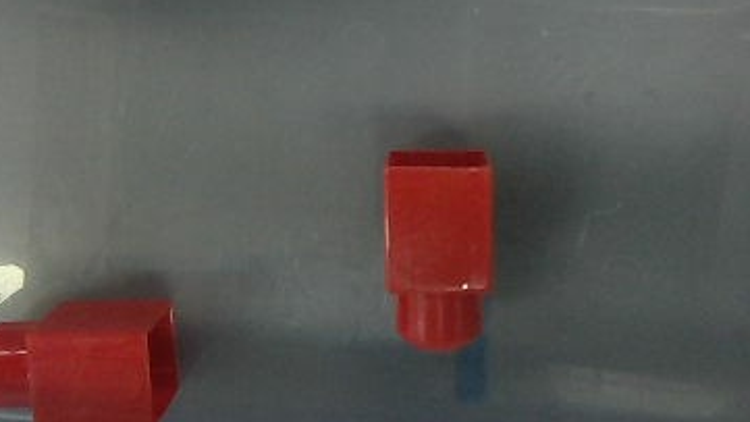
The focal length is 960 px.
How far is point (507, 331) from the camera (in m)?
0.311
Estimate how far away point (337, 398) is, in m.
0.315
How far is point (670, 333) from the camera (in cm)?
30.9
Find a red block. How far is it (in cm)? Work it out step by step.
Pixel: (437, 192)
Endpoints: (439, 150), (439, 350)
Span in pixels = 350 − 150 = 200 px
True span ≈ 5.9 cm
Depth = focal length × true span ÷ span in pixels = 960 × 5.9 ÷ 200 = 28.3 cm
